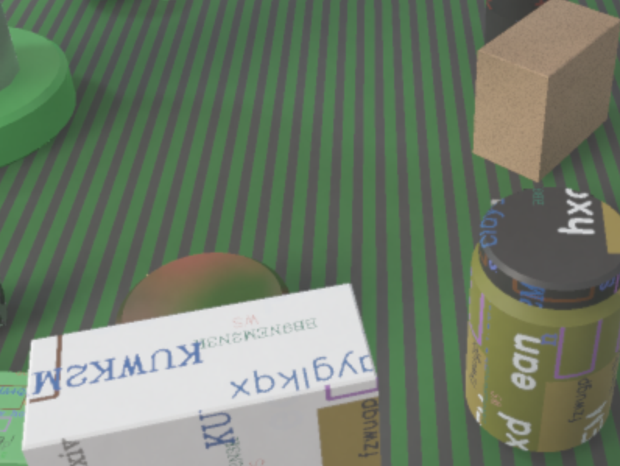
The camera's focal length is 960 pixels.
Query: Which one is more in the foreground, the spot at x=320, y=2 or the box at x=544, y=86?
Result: box at x=544, y=86
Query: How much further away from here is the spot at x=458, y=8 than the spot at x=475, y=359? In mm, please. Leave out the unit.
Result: 334
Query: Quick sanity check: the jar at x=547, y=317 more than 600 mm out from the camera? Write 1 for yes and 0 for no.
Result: 0
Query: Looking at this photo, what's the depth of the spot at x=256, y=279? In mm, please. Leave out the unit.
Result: 495
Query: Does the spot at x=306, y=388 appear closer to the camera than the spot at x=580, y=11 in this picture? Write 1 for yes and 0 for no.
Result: 1
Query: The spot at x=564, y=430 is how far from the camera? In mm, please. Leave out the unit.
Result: 428
